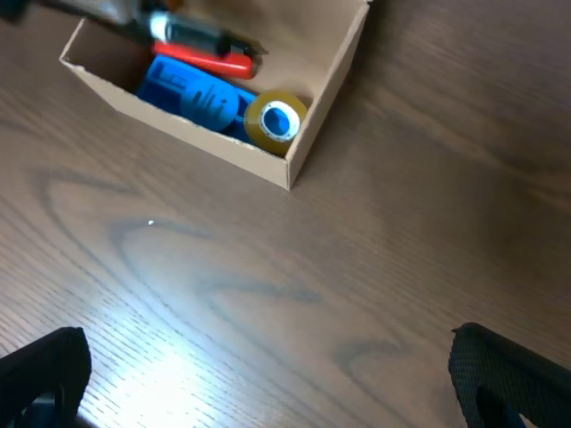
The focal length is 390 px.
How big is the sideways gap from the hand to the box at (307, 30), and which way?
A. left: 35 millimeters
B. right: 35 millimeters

B

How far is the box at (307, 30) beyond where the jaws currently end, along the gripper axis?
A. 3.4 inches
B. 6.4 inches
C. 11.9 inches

C

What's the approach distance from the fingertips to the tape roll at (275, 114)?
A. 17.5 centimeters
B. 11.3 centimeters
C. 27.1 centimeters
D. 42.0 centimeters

C

